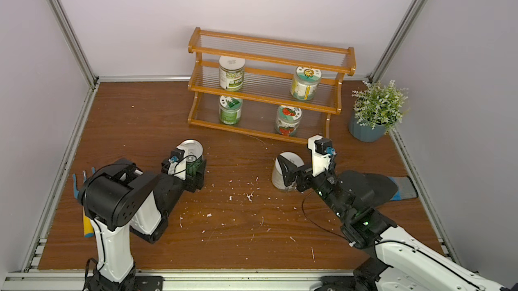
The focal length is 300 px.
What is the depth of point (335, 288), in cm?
74.9
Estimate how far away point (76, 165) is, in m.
1.001
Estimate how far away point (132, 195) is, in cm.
51.9
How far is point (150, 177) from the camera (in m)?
0.580
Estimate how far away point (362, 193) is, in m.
0.587
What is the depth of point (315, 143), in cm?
68.3
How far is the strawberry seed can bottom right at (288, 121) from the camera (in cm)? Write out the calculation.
Actual span ≈ 10.7 cm
Edges: (284, 136), (291, 106)
Span in pixels = √((291 - 284)² + (136 - 106)²) = 31 px
Depth = focal length · actual span / span in pixels = 300 · 10.7 / 31 = 103.5 cm
